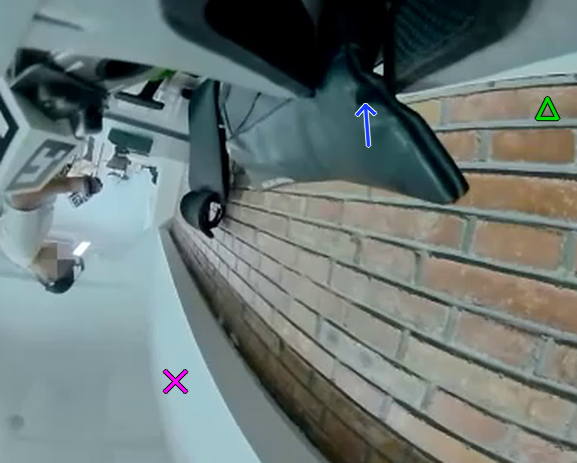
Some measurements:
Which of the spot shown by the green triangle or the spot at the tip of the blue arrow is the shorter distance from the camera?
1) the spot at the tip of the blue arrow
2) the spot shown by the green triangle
1) the spot at the tip of the blue arrow
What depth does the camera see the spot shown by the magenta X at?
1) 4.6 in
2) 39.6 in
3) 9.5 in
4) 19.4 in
2) 39.6 in
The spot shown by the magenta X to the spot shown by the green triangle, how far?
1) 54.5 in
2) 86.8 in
1) 54.5 in
